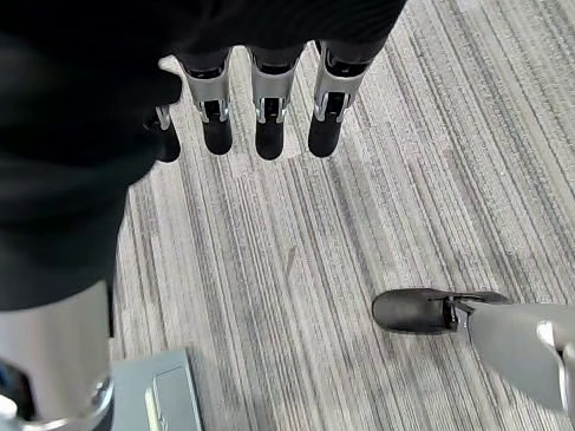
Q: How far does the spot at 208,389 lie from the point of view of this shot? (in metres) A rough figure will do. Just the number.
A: 0.62
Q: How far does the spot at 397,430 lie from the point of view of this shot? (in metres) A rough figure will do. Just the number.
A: 0.56
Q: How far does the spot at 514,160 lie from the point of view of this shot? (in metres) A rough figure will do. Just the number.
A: 0.60
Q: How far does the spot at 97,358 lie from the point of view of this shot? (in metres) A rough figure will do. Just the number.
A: 0.07
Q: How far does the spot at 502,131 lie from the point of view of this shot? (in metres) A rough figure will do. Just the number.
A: 0.61
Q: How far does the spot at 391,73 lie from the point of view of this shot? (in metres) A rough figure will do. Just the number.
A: 0.66
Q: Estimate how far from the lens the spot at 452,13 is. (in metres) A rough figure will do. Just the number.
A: 0.66
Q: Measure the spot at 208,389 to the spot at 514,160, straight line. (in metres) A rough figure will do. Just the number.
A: 0.61
